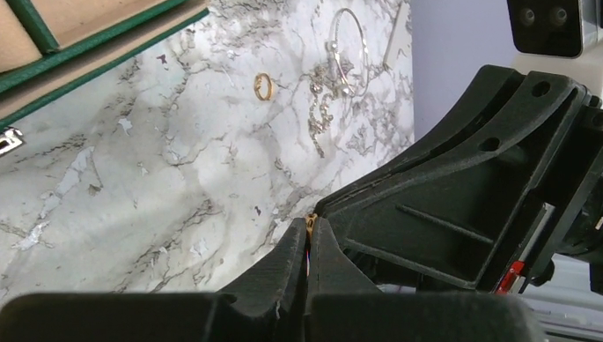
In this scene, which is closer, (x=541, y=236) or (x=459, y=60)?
(x=541, y=236)

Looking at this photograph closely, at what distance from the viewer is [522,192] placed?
157 mm

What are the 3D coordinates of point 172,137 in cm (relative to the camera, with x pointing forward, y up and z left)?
(23.8, 2.1, 7.8)

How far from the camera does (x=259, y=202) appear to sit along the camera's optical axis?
316 millimetres

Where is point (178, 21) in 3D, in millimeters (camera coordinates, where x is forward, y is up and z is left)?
(161, 61, 50)

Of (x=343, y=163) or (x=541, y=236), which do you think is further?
(x=343, y=163)

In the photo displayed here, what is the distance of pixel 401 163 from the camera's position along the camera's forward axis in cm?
16.8

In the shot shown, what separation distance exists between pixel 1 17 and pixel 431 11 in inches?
28.86

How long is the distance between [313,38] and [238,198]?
18.9 centimetres

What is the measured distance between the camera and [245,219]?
0.302 meters

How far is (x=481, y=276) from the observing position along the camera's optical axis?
166mm

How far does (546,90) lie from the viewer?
157 millimetres

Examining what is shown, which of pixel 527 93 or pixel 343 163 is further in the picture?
pixel 343 163

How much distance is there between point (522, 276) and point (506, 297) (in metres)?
0.156

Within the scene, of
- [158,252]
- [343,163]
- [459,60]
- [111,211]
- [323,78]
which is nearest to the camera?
[111,211]

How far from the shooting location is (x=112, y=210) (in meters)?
0.206

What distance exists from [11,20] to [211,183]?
0.163 metres

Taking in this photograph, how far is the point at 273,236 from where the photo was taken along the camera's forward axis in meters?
0.335

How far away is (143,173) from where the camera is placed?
0.221 metres

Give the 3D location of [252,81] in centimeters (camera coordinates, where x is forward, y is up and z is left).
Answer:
(30.4, 7.0, 3.8)

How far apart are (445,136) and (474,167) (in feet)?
0.072

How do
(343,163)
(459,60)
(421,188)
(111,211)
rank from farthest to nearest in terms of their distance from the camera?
(459,60)
(343,163)
(111,211)
(421,188)

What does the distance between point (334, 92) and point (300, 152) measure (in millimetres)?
102
